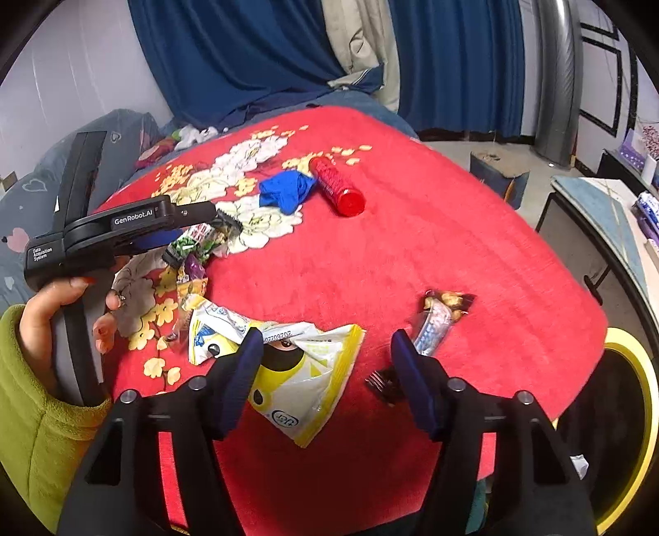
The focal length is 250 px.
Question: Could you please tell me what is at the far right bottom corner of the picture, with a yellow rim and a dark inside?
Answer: A round bin or basket

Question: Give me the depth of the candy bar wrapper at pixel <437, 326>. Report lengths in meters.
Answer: 0.130 m.

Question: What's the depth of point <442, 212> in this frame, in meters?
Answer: 0.219 m.

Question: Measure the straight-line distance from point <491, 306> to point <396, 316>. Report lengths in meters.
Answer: 0.069 m.

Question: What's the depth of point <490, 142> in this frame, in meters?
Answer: 1.597 m.

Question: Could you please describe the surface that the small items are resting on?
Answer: They are resting on a red fabric surface decorated with white and yellow flowers.

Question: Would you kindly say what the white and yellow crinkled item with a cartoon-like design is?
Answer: A plastic snack wrapper

